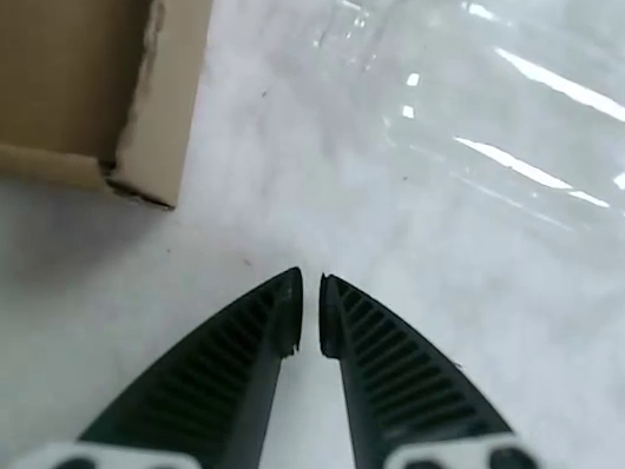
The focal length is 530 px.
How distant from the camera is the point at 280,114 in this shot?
170 millimetres

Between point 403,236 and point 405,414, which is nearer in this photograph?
point 405,414

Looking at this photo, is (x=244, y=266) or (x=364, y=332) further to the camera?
(x=244, y=266)

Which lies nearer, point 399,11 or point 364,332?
point 364,332

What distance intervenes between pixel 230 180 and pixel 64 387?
0.079m

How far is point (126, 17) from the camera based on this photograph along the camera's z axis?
16.9 centimetres

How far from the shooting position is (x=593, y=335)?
165 millimetres

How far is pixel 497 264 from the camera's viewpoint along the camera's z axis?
0.166 meters

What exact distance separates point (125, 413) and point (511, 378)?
0.393 ft

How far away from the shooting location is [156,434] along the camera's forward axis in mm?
85

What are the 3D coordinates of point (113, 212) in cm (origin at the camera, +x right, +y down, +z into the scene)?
(-6.0, -0.7, 16.5)

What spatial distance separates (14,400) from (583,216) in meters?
0.184

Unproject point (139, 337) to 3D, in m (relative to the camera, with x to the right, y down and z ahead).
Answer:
(-0.052, 0.031, 0.164)

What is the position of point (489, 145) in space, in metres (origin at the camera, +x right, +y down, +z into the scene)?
(0.057, -0.029, 0.169)

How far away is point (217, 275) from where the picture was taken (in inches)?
6.53

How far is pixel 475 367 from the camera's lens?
0.164 metres

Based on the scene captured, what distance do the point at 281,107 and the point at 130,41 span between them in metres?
0.051

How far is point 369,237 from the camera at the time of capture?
0.167 meters

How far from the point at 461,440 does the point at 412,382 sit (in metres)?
0.017

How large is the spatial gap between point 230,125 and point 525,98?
9.5cm

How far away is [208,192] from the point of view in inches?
6.58
